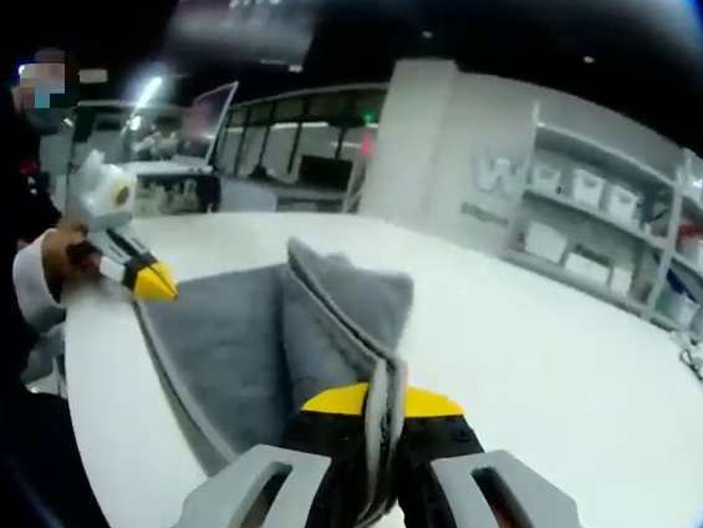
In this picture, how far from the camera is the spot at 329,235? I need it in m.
0.719
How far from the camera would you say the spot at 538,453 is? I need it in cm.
13.3
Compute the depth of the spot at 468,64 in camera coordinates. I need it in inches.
79.5
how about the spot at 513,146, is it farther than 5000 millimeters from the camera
no
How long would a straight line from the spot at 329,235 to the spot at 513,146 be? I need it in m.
2.348
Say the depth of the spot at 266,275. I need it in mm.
373
